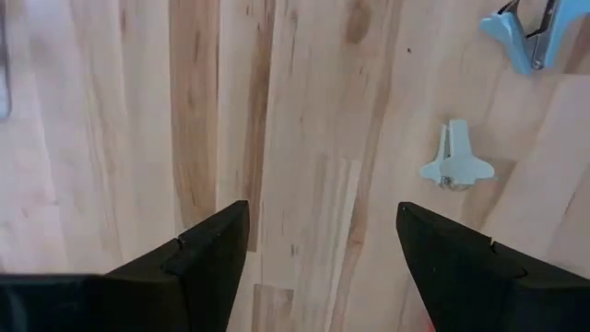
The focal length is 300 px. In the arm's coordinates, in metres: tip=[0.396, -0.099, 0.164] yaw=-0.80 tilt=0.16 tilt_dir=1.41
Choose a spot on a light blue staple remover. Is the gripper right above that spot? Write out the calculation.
Light blue staple remover: pixel (531, 49)
Spot straight below the gripper: (326, 151)
Offset right in the image: about 0.142 m
Offset up in the image: about 0.078 m
Image right, in the arm's axes = (cos(yaw), sin(yaw)) = (cos(-0.80), sin(-0.80)) = (0.697, -0.717)
Image up, in the arm's axes = (-sin(yaw), cos(yaw)) = (0.717, 0.697)
Move = offset right * image right + offset up * image up = 0.142 * (0.697, -0.717) + 0.078 * (0.717, 0.697) = (0.155, -0.047) m
New position = tip + move = (0.396, -0.099) + (0.155, -0.047) = (0.551, -0.146) m
Distance to move = sqrt(0.155^2 + (-0.047)^2) = 0.162 m
Lined up (within 0.02 m)? 0.162 >= 0.02, so no
